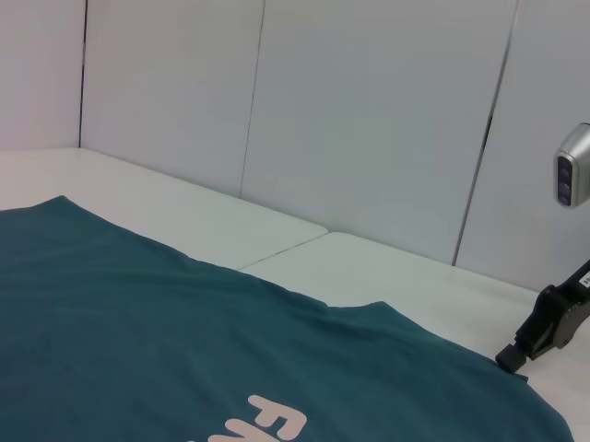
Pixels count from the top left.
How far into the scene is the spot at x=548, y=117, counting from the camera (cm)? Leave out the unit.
74.2
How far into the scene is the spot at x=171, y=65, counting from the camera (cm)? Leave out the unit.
102.5
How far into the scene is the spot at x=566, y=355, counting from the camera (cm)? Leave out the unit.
59.6
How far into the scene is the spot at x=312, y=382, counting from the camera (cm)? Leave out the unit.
45.6
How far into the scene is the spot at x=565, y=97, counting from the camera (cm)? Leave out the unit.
72.9
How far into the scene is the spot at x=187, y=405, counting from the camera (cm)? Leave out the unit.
40.2
